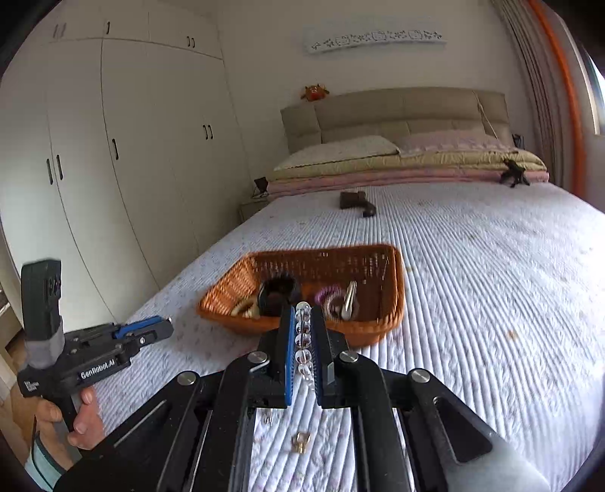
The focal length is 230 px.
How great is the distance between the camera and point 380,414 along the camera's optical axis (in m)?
0.05

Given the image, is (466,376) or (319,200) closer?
(466,376)

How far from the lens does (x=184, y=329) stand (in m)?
0.37

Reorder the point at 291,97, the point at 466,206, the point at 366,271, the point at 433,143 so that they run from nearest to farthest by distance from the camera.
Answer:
the point at 366,271
the point at 466,206
the point at 433,143
the point at 291,97

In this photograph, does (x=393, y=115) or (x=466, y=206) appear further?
(x=393, y=115)

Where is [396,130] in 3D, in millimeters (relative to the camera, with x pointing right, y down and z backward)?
(682, -880, -1413)

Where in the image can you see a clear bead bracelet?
[303, 341]

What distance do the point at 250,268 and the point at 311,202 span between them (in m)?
0.63

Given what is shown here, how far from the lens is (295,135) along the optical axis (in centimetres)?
169.5

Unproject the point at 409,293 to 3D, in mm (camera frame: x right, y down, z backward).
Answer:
(172, 66, -339)

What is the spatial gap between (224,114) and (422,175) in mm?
1710

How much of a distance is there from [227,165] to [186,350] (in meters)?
1.80

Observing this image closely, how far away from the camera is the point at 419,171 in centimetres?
101.8

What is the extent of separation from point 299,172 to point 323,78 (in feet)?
3.41

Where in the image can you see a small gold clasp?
(301, 443)

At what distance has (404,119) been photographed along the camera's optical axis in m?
1.37

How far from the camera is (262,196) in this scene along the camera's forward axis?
1.93 metres

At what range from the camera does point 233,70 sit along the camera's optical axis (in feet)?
5.44

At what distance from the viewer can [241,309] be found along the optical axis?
37.3 cm
